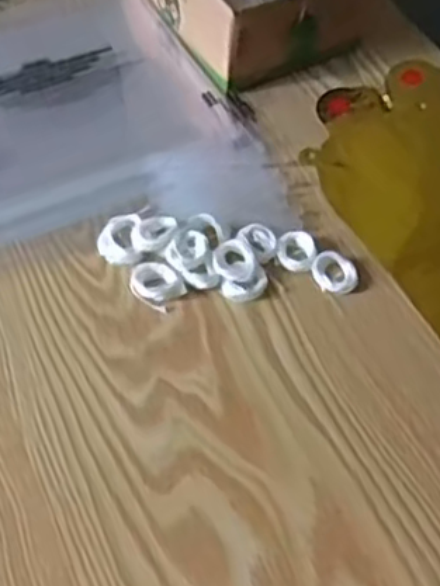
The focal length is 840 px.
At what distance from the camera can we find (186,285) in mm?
508

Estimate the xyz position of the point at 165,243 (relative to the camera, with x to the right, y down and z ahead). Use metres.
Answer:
(-0.034, -0.031, 0.521)

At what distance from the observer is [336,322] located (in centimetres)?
50.5

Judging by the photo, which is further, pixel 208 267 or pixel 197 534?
pixel 208 267

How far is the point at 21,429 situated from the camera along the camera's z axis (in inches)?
17.81

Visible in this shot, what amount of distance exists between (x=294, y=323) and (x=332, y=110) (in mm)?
190

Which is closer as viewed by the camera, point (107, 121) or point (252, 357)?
point (252, 357)

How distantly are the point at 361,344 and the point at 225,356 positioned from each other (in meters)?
0.082

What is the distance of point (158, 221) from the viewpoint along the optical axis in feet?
1.739

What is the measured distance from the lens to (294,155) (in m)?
0.590

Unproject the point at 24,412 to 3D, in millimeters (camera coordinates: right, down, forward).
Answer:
(-107, 66, 458)

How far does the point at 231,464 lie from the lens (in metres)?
0.445

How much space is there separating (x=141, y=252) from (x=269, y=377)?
0.114 m

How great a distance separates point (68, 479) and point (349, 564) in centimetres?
14.9

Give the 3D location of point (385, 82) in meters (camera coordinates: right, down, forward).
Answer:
(0.125, -0.159, 0.631)

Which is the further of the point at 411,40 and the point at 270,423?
the point at 411,40

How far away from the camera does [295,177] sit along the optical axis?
22.73 inches

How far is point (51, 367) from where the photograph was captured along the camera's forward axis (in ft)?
1.564

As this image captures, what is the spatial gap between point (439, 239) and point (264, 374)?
0.494ft

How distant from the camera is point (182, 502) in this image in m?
0.431

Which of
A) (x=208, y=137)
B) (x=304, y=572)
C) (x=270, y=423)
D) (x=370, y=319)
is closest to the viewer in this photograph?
(x=304, y=572)

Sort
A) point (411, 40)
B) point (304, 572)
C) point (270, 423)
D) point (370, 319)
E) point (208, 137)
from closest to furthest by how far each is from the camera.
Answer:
1. point (304, 572)
2. point (270, 423)
3. point (370, 319)
4. point (208, 137)
5. point (411, 40)

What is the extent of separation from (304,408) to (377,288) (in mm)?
99
